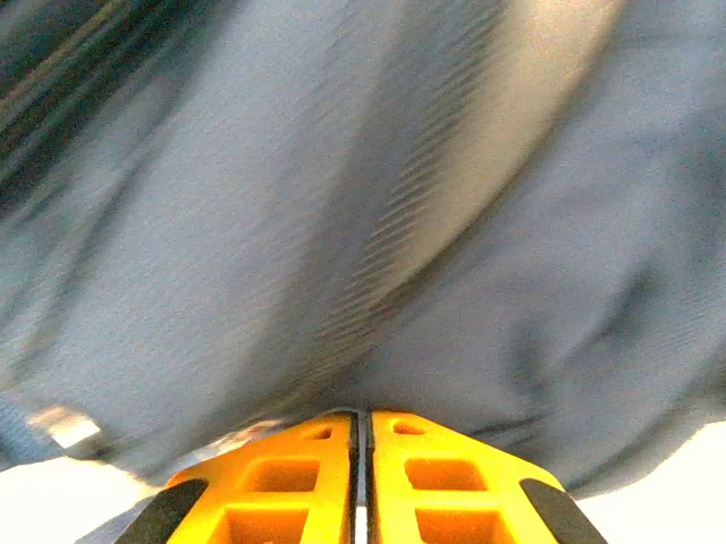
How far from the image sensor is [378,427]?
8.0cm

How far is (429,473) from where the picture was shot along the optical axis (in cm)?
7.2

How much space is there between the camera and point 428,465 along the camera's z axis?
0.235 feet

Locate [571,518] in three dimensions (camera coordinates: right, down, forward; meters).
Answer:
(0.026, 0.031, 0.055)

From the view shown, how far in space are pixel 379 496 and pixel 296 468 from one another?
0.058ft

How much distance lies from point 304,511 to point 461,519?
2.1cm

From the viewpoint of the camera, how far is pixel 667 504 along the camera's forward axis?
18.5cm

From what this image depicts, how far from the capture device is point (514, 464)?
0.223ft

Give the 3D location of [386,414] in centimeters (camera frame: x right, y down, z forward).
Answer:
(0.4, 2.8, 8.7)

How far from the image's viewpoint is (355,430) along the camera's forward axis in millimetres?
81

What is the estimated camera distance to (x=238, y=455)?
0.071 m

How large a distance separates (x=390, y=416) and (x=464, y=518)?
29 mm

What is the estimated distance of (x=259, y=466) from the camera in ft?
0.227

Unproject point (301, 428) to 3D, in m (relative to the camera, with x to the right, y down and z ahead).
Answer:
(-0.012, 0.029, 0.080)

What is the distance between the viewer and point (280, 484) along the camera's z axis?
72mm
